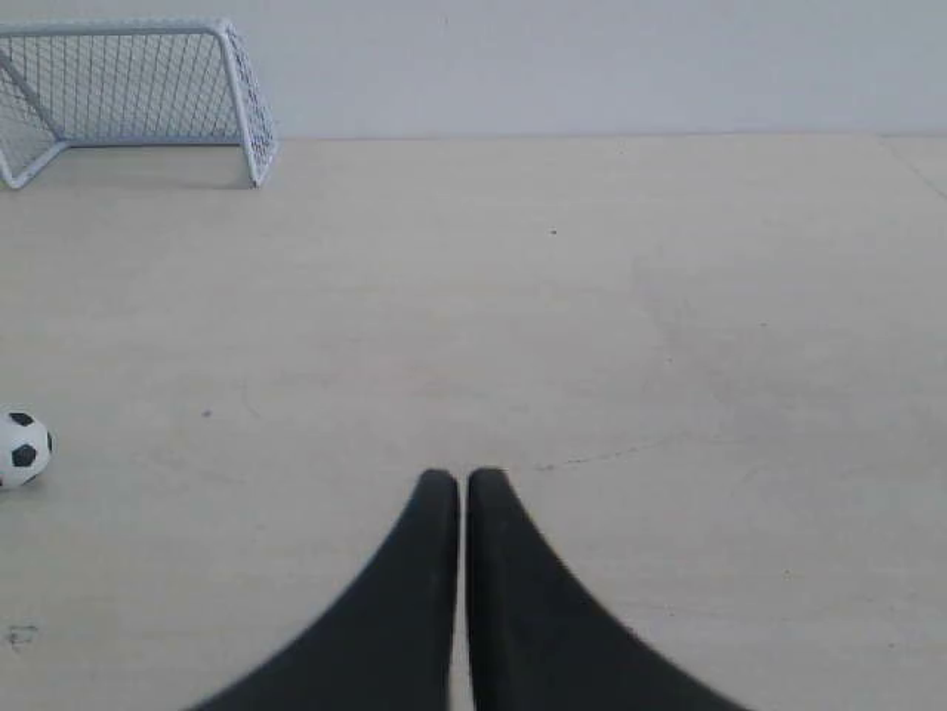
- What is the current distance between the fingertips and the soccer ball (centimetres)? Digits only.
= 28.6
